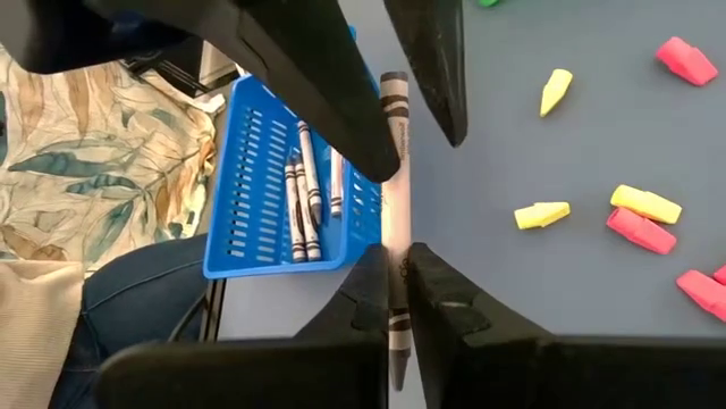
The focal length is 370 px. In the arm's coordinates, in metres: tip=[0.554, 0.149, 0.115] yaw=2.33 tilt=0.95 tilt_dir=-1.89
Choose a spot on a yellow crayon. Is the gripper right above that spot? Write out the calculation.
Yellow crayon: at (647, 203)
Going straight down, the gripper lands at: (499, 313)
Error right in the picture ≈ 0.074 m
Error up in the picture ≈ 0.039 m
Picture right, in the arm's axes = (cos(yaw), sin(yaw)) = (cos(2.33), sin(2.33)) = (-0.688, 0.725)
Picture up, in the arm's axes = (-sin(yaw), cos(yaw)) = (-0.725, -0.688)
Move = error right × picture right + error up × picture up = 0.074 × (-0.688, 0.725) + 0.039 × (-0.725, -0.688) = (-0.079, 0.027) m
New position = tip + move = (0.554, 0.149) + (-0.079, 0.027) = (0.475, 0.176) m
Length of the move = √((-0.079)² + 0.027²) = 0.083 m
Lined up (within 0.02 m)? 0.083 ≥ 0.02, so no
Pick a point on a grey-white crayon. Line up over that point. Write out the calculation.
Grey-white crayon: at (309, 172)
Going straight down, the gripper lands at: (499, 313)
Error right in the picture ≈ -0.117 m
Error up in the picture ≈ 0.109 m
Picture right, in the arm's axes = (cos(yaw), sin(yaw)) = (cos(2.33), sin(2.33)) = (-0.688, 0.725)
Picture up, in the arm's axes = (-sin(yaw), cos(yaw)) = (-0.725, -0.688)
Move = error right × picture right + error up × picture up = -0.117 × (-0.688, 0.725) + 0.109 × (-0.725, -0.688) = (0.001, -0.160) m
New position = tip + move = (0.554, 0.149) + (0.001, -0.160) = (0.555, -0.011) m
Length of the move = √(0.001² + (-0.160)²) = 0.160 m
Lined up before moving (within 0.02 m)? 0.160 ≥ 0.02, so no
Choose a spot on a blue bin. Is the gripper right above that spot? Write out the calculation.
Blue bin: at (247, 240)
Going straight down, the gripper lands at: (499, 313)
Error right in the picture ≈ -0.154 m
Error up in the picture ≈ 0.058 m
Picture right, in the arm's axes = (cos(yaw), sin(yaw)) = (cos(2.33), sin(2.33)) = (-0.688, 0.725)
Picture up, in the arm's axes = (-sin(yaw), cos(yaw)) = (-0.725, -0.688)
Move = error right × picture right + error up × picture up = -0.154 × (-0.688, 0.725) + 0.058 × (-0.725, -0.688) = (0.064, -0.152) m
New position = tip + move = (0.554, 0.149) + (0.064, -0.152) = (0.618, -0.003) m
Length of the move = √(0.064² + (-0.152)²) = 0.165 m
Lined up (within 0.02 m)? 0.165 ≥ 0.02, so no
